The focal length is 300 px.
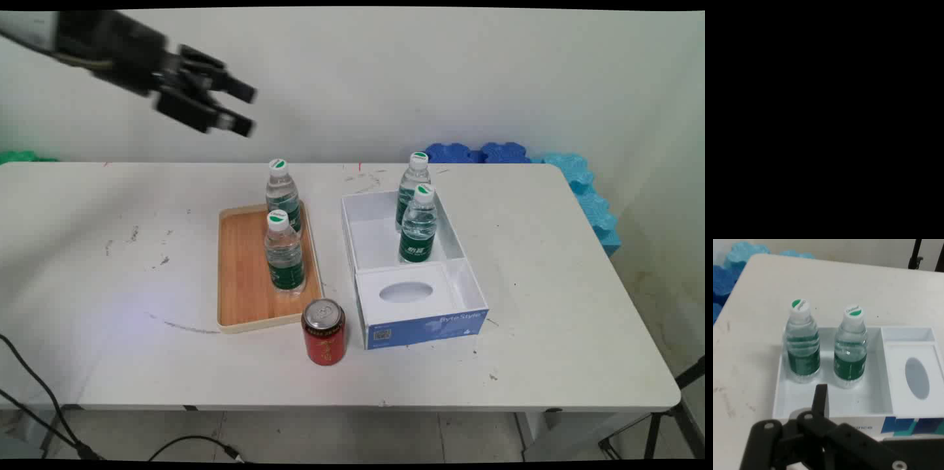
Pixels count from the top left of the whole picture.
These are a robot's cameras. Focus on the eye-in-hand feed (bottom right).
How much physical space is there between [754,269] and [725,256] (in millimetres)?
216

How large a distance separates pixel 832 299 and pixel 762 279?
0.198 m

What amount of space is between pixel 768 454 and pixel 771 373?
0.514 meters

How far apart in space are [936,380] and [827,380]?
208 mm

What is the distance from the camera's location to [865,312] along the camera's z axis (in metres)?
0.732

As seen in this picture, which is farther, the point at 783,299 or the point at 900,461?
the point at 783,299

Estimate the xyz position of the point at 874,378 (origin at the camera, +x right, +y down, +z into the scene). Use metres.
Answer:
(0.093, 0.048, 0.600)

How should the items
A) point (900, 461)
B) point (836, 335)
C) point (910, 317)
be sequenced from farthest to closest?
point (910, 317)
point (836, 335)
point (900, 461)

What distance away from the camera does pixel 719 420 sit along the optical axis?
21.73 inches

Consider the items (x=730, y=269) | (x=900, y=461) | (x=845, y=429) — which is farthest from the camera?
(x=730, y=269)

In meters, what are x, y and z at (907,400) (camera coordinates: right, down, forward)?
(0.131, 0.077, 0.493)

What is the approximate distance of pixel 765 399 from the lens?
0.578 metres

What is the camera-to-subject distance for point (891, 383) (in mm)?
513

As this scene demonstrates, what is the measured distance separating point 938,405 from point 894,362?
10.6 cm

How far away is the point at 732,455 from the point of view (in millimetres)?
513

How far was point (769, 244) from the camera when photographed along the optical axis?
4.097 feet

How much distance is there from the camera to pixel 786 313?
28.62 inches

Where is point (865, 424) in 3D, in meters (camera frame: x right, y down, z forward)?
(0.060, 0.113, 0.487)

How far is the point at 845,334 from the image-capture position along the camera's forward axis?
1.587ft

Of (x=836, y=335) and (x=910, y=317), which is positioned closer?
(x=836, y=335)

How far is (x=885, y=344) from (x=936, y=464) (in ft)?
1.537

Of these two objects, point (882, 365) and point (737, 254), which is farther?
point (737, 254)

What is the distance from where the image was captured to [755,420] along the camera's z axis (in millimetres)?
550
